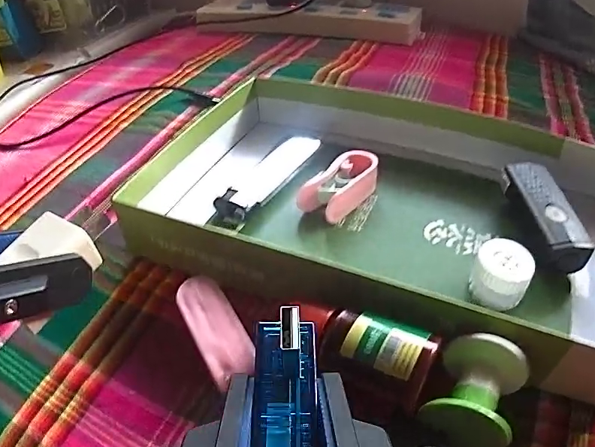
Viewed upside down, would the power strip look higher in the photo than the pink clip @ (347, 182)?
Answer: No
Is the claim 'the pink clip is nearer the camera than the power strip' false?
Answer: No
